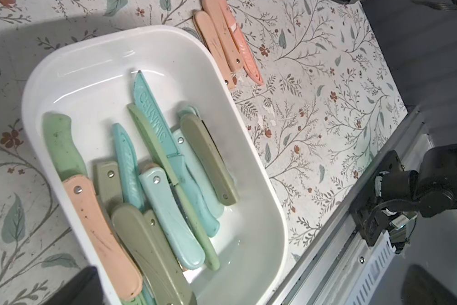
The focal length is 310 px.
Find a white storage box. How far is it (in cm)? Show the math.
Position in the image: (79, 83)
Edges: (76, 238), (254, 151)
Apparent size = √((254 − 76)² + (238 − 151)²) = 198 px
True size ≈ 16.8 cm
Depth = focal length × true size / apparent size = 310 × 16.8 / 198 = 26.3 cm
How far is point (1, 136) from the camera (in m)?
0.231
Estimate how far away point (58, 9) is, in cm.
28.1
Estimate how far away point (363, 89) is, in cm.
60.8
